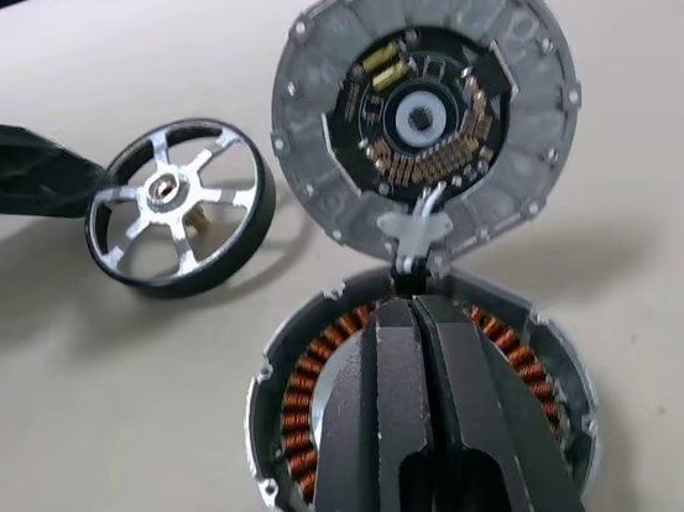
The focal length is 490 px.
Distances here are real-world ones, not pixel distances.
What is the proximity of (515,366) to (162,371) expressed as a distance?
0.134 meters

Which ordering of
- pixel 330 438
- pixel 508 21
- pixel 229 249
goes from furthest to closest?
pixel 229 249 → pixel 508 21 → pixel 330 438

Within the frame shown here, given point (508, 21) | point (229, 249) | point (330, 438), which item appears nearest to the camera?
point (330, 438)

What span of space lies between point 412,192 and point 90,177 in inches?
6.52

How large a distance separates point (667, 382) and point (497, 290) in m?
0.062

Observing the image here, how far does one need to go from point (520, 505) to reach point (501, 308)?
0.102 metres

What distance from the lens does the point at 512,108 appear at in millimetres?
146

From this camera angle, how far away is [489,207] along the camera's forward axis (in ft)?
0.510

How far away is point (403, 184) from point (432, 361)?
0.304 ft

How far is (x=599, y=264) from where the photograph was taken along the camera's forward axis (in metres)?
0.188

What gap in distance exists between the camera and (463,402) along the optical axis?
6.7cm

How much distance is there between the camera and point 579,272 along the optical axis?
187 mm

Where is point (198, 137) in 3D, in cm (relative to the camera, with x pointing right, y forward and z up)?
(-7.2, 24.7, 5.9)

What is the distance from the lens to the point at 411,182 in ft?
0.523

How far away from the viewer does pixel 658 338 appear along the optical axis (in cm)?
16.3

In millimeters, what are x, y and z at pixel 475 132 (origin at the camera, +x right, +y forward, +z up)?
(42, 152, 38)

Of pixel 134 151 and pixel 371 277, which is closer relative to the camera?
pixel 371 277

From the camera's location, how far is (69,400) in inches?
7.59

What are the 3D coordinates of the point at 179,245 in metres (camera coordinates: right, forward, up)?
(-0.070, 0.213, 0.004)

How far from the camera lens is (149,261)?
23.9 centimetres

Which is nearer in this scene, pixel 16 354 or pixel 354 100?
pixel 354 100

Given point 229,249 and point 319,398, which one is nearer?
point 319,398

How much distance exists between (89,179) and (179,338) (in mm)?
95
